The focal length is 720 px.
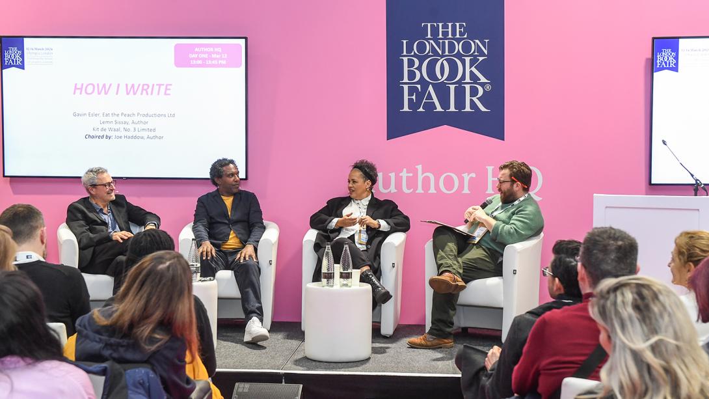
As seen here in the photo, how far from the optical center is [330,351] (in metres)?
4.33

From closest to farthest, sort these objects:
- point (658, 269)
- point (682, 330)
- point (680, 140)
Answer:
point (682, 330) < point (658, 269) < point (680, 140)

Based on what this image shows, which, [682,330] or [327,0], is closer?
[682,330]

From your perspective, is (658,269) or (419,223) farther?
(419,223)

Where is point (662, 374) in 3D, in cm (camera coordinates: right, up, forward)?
(62, -35, 146)

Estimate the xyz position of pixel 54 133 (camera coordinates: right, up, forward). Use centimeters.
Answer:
(-242, 53, 579)

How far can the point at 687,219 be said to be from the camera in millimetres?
4332

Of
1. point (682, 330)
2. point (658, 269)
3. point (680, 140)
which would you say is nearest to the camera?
point (682, 330)

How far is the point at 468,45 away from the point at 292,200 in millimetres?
1865

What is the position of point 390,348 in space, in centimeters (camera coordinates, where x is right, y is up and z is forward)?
(24, -99, 478)

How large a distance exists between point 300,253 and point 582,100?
8.33 feet

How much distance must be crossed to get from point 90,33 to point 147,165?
1168 mm

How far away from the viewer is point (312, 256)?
523 centimetres

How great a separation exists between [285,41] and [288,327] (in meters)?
2.26

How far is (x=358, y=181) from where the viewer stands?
545cm

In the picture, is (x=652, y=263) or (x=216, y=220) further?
(x=216, y=220)

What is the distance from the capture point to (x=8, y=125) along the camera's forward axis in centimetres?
576

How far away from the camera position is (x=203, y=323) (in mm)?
2596

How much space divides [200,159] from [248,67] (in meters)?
0.84

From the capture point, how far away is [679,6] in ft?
18.1

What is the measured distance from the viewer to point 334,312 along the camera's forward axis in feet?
14.2

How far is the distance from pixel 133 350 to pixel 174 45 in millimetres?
4056

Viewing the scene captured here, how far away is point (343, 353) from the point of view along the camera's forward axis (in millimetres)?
4328
